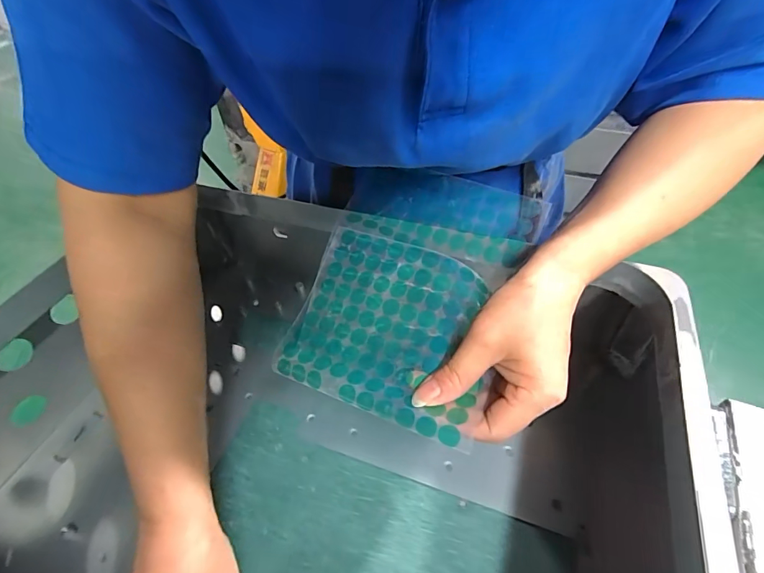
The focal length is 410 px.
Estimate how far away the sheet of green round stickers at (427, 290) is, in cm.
27.8
